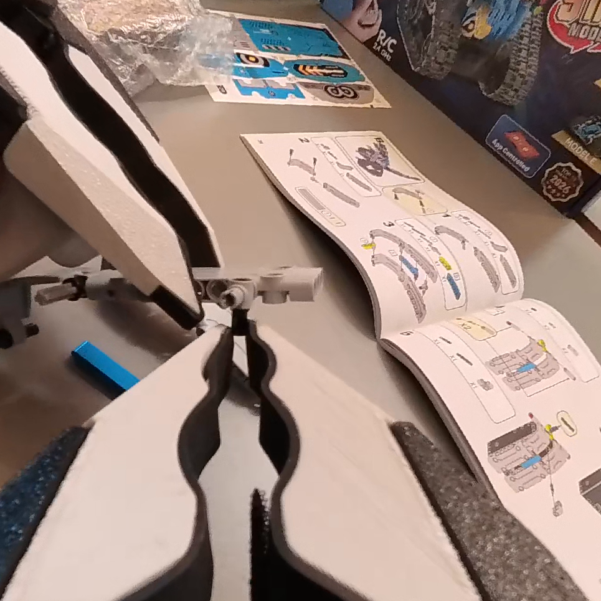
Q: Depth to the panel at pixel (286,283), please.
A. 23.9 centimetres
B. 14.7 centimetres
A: B.
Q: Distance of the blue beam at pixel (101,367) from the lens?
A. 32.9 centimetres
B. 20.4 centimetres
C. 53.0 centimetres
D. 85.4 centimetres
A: B.
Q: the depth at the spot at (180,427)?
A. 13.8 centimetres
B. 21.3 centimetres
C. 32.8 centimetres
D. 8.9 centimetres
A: D.
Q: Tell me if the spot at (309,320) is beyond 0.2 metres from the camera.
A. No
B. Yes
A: B.
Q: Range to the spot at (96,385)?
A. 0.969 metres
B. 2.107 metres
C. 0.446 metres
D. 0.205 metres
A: D.
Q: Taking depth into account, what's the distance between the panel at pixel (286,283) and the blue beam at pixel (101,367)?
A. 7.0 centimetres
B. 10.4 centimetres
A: B.
